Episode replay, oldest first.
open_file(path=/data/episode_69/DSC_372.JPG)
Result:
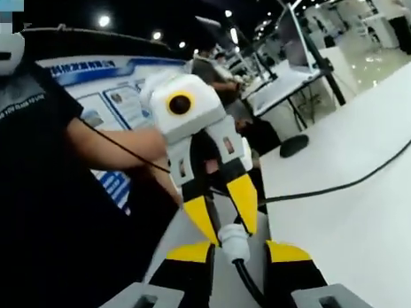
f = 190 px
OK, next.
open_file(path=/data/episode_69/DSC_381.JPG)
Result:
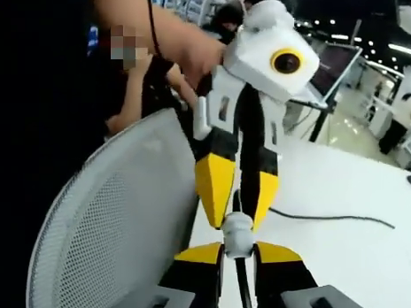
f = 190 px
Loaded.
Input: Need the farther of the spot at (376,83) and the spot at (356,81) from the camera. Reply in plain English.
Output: Farther: the spot at (356,81)
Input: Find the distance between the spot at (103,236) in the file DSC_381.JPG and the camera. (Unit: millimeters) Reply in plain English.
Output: The spot at (103,236) in the file DSC_381.JPG sits about 188 mm away.
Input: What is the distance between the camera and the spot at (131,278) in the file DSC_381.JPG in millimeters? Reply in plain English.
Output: Roughly 200 mm.
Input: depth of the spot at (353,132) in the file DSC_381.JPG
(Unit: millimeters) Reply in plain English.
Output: Estimated at 2716 mm.
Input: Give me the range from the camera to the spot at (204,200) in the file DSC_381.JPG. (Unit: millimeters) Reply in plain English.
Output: Its depth is about 135 mm.
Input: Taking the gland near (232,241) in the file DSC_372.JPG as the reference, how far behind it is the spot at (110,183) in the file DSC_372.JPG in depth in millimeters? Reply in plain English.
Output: 1232 mm more distance.
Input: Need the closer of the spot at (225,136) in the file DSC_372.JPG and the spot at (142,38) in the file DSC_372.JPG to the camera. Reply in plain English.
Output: The spot at (225,136) in the file DSC_372.JPG is closer to the camera.
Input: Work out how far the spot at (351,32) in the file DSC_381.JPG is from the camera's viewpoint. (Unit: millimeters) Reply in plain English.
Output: 439 mm, roughly.
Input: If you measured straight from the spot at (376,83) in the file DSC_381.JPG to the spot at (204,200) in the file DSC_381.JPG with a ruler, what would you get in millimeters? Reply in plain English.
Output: About 6071 mm apart.
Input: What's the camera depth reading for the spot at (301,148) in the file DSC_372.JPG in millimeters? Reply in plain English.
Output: The depth is 485 mm.
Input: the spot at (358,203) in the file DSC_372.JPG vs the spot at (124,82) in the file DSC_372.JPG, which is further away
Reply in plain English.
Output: It would be the spot at (124,82) in the file DSC_372.JPG.
